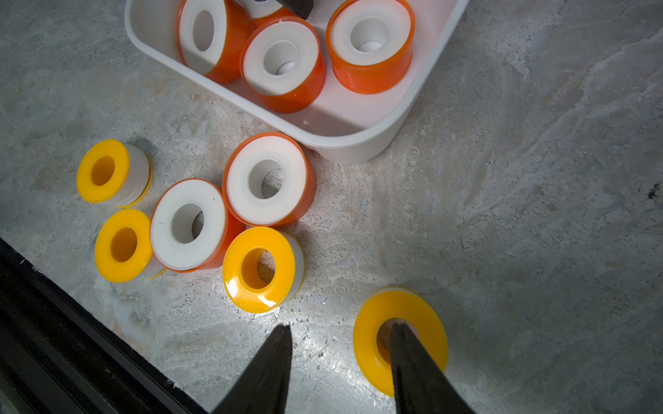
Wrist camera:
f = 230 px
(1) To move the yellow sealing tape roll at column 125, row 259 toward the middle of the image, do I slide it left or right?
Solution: right
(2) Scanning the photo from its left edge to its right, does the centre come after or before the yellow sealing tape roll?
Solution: after
